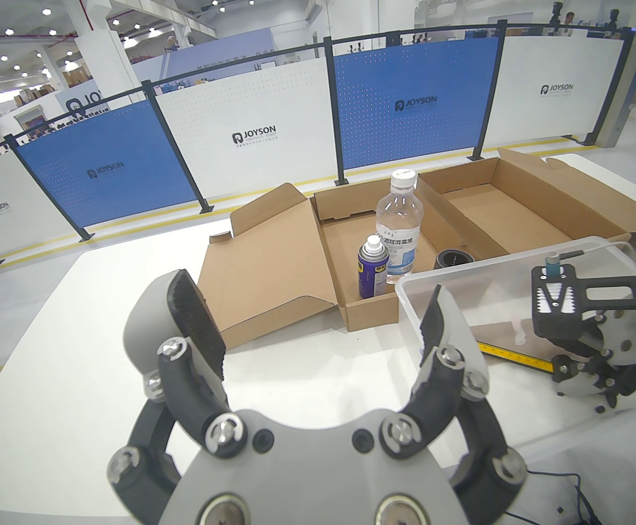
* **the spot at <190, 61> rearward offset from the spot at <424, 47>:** 0.9 ft
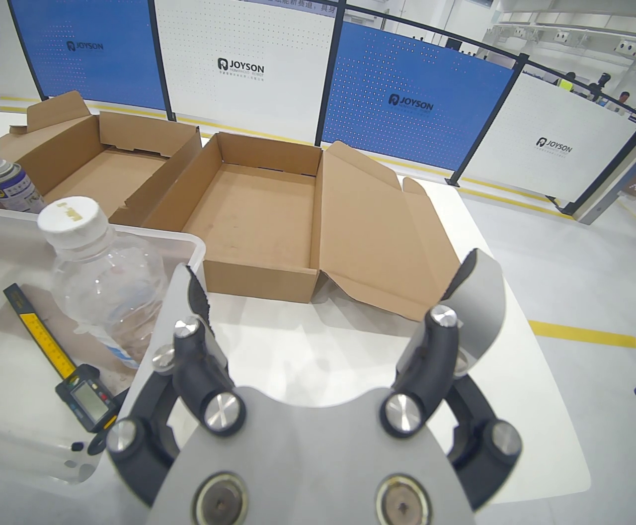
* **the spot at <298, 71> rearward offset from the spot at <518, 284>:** 1.4 ft
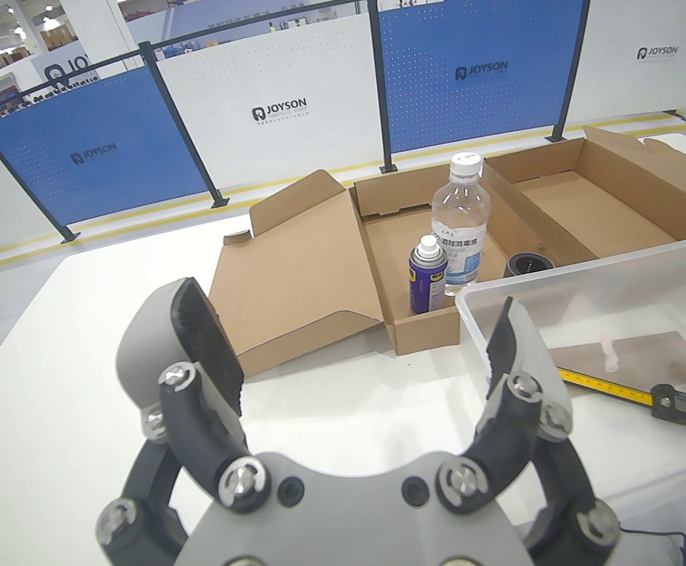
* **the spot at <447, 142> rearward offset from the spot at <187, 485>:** 6.9 ft
